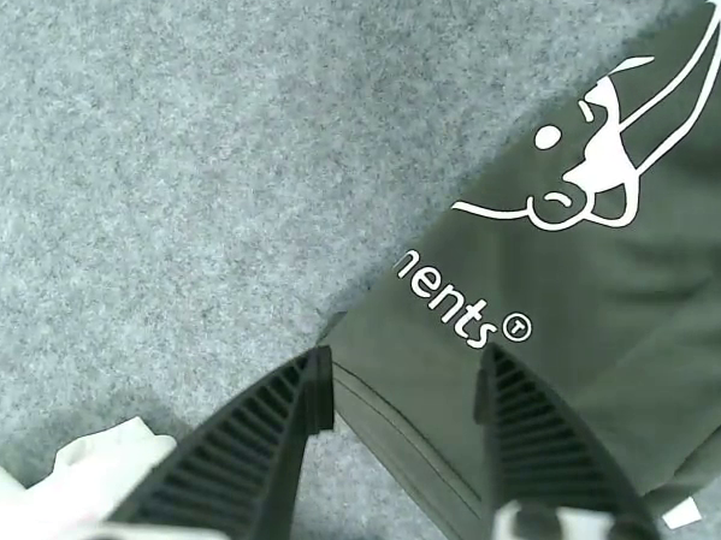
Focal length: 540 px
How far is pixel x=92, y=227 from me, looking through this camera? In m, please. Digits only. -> 0.28
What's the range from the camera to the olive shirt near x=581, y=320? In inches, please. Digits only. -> 10
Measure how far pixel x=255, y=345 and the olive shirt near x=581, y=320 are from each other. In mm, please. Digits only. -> 155
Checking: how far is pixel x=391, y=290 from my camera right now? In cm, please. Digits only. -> 24
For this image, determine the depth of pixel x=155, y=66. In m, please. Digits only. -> 0.27
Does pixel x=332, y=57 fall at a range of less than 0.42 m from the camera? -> yes
